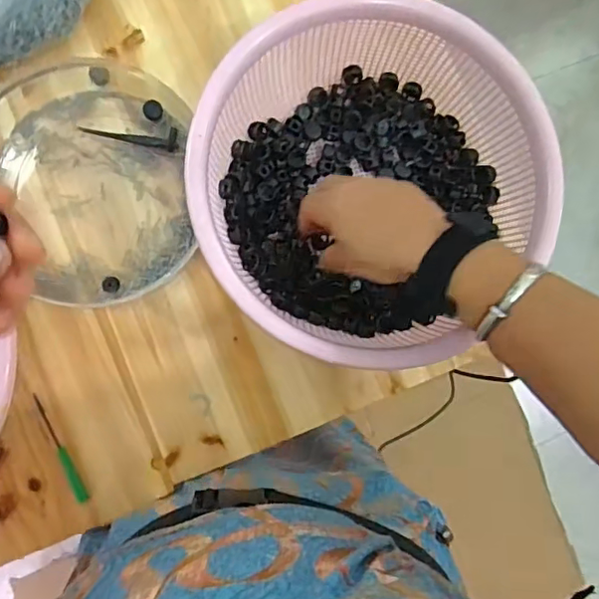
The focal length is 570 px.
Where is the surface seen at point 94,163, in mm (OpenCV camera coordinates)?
(-180, -119, 496)

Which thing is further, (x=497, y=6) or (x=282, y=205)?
(x=497, y=6)

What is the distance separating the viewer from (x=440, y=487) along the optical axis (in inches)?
65.14

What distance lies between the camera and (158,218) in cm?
49.7

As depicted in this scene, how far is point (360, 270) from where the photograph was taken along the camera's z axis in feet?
1.274

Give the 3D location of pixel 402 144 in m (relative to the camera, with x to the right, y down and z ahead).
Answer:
(0.092, -0.138, 0.510)

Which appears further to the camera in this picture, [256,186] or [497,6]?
[497,6]

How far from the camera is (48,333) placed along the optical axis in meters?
0.487

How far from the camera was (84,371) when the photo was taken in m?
0.489

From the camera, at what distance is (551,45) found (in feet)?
4.645

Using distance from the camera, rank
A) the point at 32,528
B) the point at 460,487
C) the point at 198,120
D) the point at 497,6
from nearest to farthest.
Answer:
the point at 198,120 < the point at 32,528 < the point at 497,6 < the point at 460,487

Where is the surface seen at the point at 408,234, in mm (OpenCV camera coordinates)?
(69, -41, 361)

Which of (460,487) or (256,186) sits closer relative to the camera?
(256,186)

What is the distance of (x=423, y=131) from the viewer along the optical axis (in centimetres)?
50.7

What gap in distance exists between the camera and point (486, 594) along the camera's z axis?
1.542 meters

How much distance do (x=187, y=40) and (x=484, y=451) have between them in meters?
1.345

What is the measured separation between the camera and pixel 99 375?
19.30 inches

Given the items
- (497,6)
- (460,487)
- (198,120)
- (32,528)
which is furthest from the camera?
(460,487)

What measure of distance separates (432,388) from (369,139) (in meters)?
0.873

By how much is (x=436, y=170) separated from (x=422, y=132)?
36mm

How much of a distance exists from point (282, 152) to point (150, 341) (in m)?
0.202

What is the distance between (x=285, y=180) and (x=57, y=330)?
9.29 inches

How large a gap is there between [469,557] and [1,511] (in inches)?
56.25
